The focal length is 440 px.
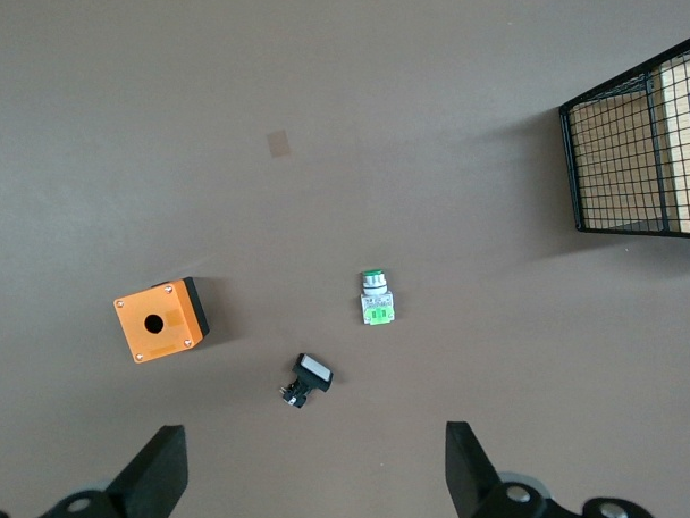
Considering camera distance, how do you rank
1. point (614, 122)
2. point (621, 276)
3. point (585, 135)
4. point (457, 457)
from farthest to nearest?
point (621, 276) > point (585, 135) > point (614, 122) > point (457, 457)

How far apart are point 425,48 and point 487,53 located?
0.075 metres

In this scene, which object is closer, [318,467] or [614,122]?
[614,122]

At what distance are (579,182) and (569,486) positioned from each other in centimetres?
40.5

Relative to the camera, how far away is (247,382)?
56.3cm

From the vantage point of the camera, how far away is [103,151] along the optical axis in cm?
53.2

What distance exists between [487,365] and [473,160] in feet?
0.854

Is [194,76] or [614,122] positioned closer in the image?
[614,122]

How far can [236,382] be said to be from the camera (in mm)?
563

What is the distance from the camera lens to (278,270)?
0.549 m

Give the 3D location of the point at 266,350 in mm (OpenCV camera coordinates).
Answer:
(-101, 117, 559)

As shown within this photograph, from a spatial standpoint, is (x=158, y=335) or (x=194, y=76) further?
(x=194, y=76)

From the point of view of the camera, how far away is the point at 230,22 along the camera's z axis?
52.0cm

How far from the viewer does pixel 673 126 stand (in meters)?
0.379

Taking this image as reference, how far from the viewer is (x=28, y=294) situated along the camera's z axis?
0.548 metres

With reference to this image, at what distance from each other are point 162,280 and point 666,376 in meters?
0.664

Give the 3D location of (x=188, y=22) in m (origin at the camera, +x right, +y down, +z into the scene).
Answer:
(-0.184, -0.278, 0.519)

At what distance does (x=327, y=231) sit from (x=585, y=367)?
37.9 cm

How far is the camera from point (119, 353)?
1.827 ft

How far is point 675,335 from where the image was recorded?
1.852 feet

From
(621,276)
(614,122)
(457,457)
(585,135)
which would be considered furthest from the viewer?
(621,276)

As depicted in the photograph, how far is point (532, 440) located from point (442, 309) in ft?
0.716

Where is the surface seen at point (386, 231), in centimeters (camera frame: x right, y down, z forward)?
(5.1, -3.4, 54.6)
